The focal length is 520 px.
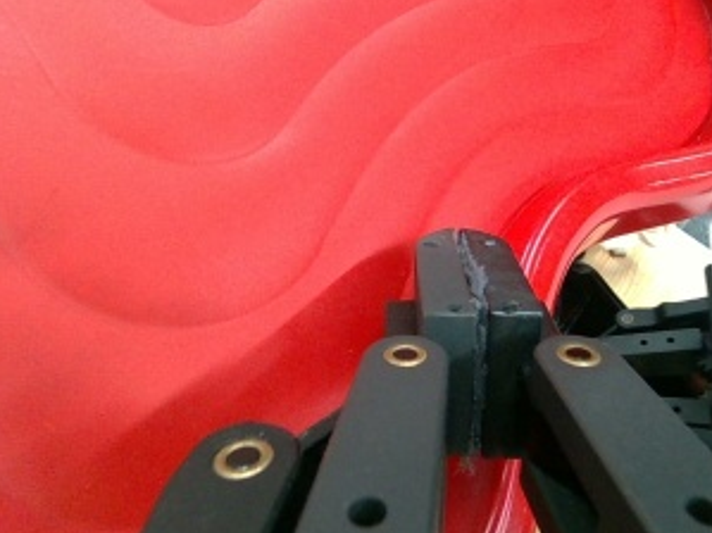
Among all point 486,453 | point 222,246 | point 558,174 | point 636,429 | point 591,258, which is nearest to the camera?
point 636,429

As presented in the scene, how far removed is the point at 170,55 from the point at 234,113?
1.6cm

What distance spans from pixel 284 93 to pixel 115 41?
33mm

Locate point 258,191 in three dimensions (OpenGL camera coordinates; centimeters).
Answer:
(-2.1, 1.6, -11.4)

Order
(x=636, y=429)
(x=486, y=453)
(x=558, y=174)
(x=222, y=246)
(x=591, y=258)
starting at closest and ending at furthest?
1. (x=636, y=429)
2. (x=486, y=453)
3. (x=222, y=246)
4. (x=558, y=174)
5. (x=591, y=258)

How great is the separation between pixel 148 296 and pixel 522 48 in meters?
0.118

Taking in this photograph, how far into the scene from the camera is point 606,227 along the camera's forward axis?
0.132 metres

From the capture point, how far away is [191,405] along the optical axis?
112 mm

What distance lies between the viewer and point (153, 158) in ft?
0.345

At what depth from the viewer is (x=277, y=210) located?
0.116m

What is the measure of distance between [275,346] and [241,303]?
12mm

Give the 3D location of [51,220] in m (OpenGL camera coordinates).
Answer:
(-0.055, 0.008, -0.099)

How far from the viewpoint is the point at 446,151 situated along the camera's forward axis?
0.133 meters

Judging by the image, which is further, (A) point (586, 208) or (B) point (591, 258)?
(B) point (591, 258)

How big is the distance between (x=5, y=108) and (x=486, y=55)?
111 mm

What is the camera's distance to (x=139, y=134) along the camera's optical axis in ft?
0.340

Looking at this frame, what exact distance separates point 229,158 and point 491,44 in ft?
0.261

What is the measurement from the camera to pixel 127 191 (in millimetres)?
103

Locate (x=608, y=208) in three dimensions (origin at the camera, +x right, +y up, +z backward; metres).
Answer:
(0.065, 0.015, -0.127)

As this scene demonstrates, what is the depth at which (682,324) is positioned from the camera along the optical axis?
0.639 feet

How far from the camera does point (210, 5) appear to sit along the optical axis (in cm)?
10.6

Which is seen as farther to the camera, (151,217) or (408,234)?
(408,234)

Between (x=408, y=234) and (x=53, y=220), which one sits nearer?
(x=53, y=220)
